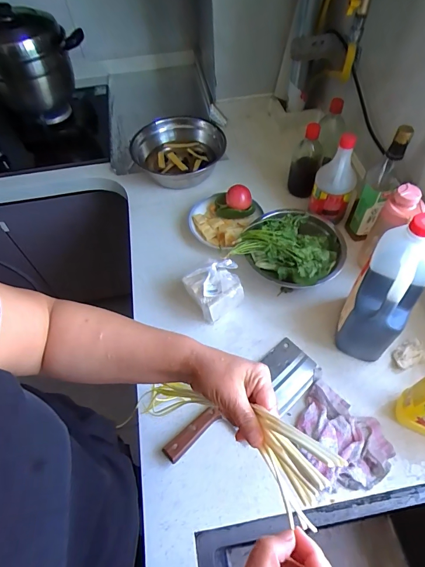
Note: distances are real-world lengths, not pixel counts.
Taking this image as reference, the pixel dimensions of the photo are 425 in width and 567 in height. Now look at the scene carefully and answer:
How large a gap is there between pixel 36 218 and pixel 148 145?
0.462 m

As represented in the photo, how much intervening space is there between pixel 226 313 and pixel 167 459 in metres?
0.284

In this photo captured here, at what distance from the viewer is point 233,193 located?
792mm

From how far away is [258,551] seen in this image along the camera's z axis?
0.261m

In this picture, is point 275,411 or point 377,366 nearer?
point 275,411

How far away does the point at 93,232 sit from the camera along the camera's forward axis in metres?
1.184

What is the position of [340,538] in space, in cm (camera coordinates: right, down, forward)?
(25.7, 51.0, 67.6)

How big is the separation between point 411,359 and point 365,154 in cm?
57.3

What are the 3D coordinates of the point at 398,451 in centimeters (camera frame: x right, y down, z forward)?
(30.5, 27.6, 55.6)

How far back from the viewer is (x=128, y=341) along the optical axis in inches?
15.13

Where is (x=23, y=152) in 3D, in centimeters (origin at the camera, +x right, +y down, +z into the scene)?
(-62.2, -43.2, 114.9)

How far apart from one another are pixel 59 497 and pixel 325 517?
1.422 ft

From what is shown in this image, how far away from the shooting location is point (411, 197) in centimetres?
60.9

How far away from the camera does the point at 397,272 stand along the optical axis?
0.503 m

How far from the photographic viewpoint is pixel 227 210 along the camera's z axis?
2.706 feet

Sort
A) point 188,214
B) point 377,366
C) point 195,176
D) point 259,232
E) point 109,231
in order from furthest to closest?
point 109,231 → point 195,176 → point 188,214 → point 259,232 → point 377,366

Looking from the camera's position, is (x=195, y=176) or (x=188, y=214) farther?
(x=195, y=176)

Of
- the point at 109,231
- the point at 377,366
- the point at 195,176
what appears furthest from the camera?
the point at 109,231

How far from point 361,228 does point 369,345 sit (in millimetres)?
299

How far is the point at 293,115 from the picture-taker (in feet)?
3.651

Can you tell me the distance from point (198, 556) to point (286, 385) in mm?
289

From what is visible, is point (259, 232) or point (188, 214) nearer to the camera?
point (259, 232)

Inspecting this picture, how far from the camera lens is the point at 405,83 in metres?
0.800
